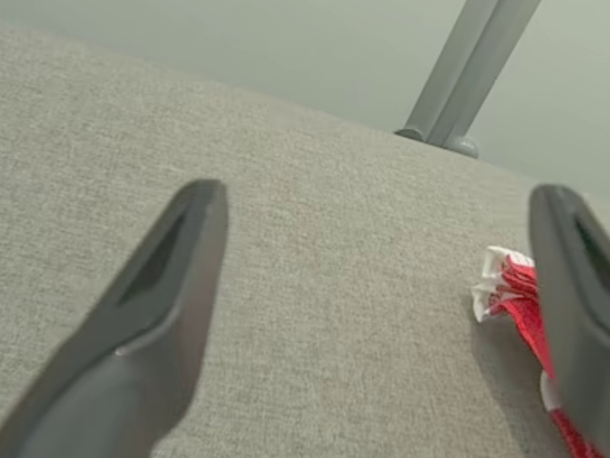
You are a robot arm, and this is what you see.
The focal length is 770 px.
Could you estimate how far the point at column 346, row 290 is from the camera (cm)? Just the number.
31.9

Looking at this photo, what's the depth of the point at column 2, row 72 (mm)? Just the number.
369

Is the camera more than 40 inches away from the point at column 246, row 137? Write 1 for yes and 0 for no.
0

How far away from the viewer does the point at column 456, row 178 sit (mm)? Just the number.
457

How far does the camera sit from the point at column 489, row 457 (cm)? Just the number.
27.5

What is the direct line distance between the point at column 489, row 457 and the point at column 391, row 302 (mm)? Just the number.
75

